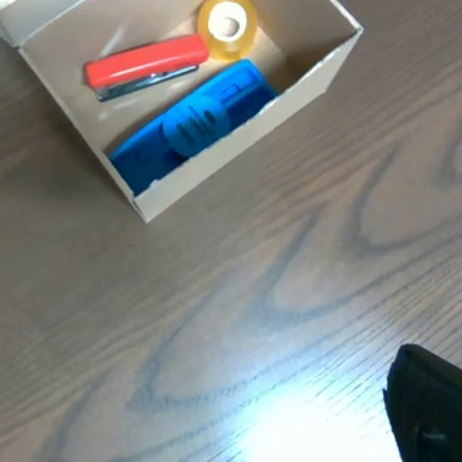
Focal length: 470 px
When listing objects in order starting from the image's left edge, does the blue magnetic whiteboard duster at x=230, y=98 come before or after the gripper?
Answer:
After
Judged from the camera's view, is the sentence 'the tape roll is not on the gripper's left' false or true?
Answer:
True
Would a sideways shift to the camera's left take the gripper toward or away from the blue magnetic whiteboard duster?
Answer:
Away from
